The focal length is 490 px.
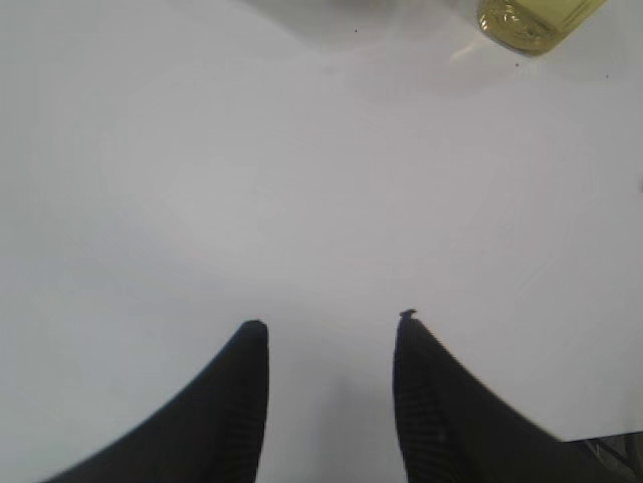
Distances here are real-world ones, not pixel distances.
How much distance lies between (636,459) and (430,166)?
23.5cm

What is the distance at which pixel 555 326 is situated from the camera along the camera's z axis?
1.084 ft

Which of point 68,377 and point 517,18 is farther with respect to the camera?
point 517,18

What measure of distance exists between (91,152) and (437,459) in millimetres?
302

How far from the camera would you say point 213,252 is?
319mm

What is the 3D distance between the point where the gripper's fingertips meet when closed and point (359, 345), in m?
0.205

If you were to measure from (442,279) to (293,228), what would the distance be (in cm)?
10.4

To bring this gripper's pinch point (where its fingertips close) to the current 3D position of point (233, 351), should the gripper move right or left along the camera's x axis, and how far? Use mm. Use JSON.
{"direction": "left", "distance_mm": 20}

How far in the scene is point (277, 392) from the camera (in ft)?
1.023

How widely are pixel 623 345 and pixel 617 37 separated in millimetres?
215

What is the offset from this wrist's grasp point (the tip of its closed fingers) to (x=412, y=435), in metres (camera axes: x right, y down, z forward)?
(0.016, 0.011, -0.019)

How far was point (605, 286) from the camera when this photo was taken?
1.102 feet

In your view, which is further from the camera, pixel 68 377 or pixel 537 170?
pixel 537 170

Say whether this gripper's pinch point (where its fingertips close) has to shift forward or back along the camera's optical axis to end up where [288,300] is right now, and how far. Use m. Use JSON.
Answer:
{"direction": "forward", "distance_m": 0.198}

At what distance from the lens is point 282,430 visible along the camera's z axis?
0.310 meters

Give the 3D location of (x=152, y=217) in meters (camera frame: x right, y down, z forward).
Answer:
(-0.109, -0.005, 0.318)

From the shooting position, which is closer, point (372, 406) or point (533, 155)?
point (372, 406)

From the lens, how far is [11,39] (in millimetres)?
324

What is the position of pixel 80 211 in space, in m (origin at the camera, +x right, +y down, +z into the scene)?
(-0.153, -0.008, 0.315)

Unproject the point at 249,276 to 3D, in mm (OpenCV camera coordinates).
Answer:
(-47, 33, 319)

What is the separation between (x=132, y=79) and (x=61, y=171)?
7.4 cm

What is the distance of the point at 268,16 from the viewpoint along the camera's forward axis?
1.108ft

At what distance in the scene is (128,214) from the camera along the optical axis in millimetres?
317

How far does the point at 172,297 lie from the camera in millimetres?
314

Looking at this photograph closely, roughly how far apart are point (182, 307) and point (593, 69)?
32.5cm
